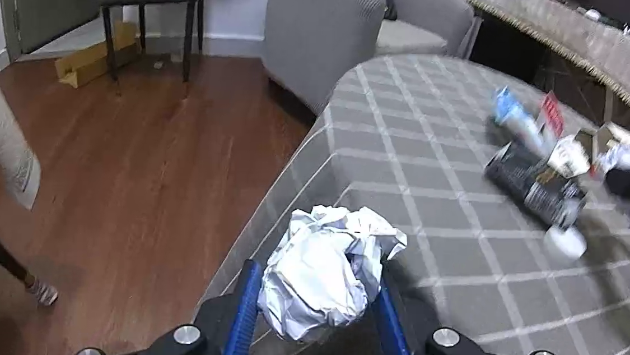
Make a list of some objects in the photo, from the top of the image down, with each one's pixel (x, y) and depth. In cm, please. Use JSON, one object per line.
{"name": "cardboard box", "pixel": [77, 69], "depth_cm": 118.8}
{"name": "blue plastic wrapper", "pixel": [509, 114], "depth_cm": 24.5}
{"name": "white round lid", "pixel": [569, 245], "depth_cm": 17.3}

